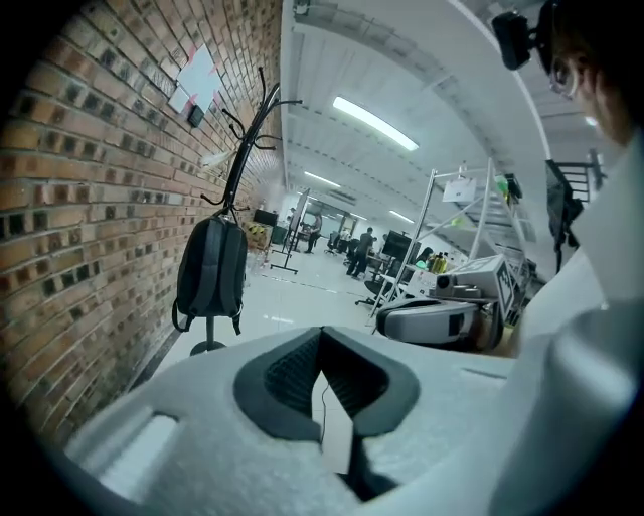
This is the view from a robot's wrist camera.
(1) Which is at less depth: the spot at pixel (x=204, y=233) or the spot at pixel (x=236, y=199)?
Solution: The spot at pixel (x=204, y=233).
(2) Is the spot at pixel (x=268, y=231) more in the foreground than the spot at pixel (x=262, y=302)? True or false?
Solution: False.
(3) closer one? the spot at pixel (x=435, y=173) / the spot at pixel (x=315, y=253)
Solution: The spot at pixel (x=435, y=173).
(4) Camera distance of the spot at pixel (x=374, y=203)? No need to be exact.
Solution: 15 ft.
